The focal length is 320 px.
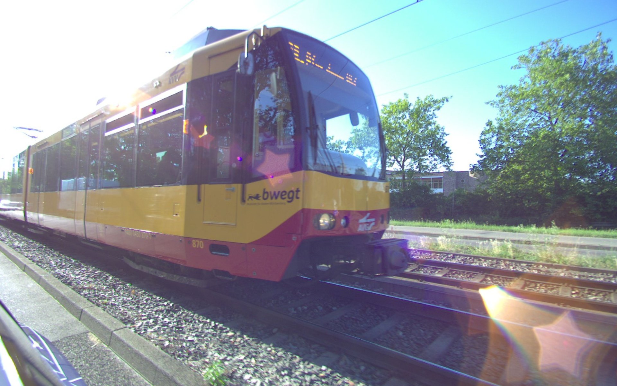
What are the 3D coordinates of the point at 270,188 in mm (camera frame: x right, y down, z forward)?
(-360, -42, 3435)

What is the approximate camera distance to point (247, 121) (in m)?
3.66

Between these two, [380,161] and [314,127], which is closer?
[314,127]

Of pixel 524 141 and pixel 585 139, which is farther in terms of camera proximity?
pixel 524 141

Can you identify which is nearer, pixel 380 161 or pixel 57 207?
pixel 380 161

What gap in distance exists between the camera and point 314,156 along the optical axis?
11.0 ft

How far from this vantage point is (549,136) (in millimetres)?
23336

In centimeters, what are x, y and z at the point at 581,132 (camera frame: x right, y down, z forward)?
(1876, -393, 2166)

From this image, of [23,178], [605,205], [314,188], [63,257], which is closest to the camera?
[314,188]

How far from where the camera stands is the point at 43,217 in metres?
9.57

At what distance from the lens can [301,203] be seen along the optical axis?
3.25 m

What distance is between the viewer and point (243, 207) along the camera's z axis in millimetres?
3550

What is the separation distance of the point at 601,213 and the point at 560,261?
21411mm

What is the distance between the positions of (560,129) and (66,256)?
3073 cm

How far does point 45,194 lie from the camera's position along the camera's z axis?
9525mm

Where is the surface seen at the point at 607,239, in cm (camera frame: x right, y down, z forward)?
(1053, 162, 1113)

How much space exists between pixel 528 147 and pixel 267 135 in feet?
90.6

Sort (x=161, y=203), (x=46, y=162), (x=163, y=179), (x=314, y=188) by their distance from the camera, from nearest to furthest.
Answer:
(x=314, y=188)
(x=161, y=203)
(x=163, y=179)
(x=46, y=162)

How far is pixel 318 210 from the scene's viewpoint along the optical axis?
3256mm

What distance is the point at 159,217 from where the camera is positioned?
4.53 meters

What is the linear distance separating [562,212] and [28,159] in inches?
1231

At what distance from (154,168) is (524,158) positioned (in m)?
30.3

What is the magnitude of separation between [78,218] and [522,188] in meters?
28.8
